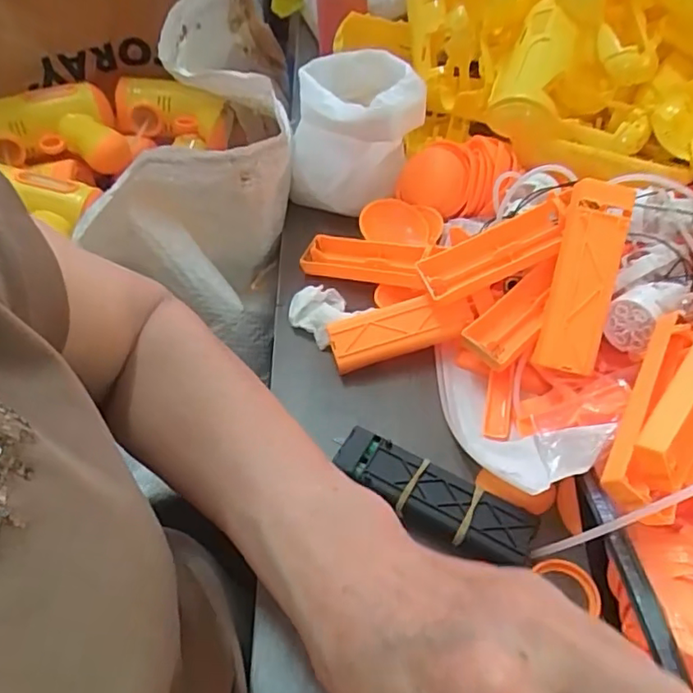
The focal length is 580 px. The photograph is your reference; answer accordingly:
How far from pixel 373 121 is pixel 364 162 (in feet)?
0.10

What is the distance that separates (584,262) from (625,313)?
0.04 metres

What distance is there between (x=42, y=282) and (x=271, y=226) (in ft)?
0.80

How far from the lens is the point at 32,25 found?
0.57 meters

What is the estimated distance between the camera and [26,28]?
57.1cm

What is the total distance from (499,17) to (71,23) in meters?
0.41

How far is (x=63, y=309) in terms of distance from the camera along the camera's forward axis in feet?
0.79

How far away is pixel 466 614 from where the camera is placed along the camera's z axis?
0.17 m

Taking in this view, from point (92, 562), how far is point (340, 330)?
0.23 metres

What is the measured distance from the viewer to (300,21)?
79.2 centimetres

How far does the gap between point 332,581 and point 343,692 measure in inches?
1.28

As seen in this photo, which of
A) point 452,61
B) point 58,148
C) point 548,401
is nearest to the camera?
point 548,401

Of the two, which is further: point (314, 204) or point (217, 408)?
point (314, 204)

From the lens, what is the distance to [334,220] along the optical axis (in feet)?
1.65

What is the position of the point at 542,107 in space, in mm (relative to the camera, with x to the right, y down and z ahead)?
(149, -182, 444)

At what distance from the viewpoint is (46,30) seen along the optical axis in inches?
22.83

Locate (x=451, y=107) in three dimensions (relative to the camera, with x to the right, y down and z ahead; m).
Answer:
(0.091, -0.208, 0.509)

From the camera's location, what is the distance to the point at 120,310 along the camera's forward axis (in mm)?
285

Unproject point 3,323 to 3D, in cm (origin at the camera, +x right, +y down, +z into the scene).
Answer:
(-11.1, -0.7, 18.9)

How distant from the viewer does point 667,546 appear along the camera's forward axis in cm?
26.0

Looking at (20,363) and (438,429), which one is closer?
(20,363)

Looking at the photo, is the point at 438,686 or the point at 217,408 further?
the point at 217,408

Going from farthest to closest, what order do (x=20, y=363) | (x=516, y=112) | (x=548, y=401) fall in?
1. (x=516, y=112)
2. (x=548, y=401)
3. (x=20, y=363)
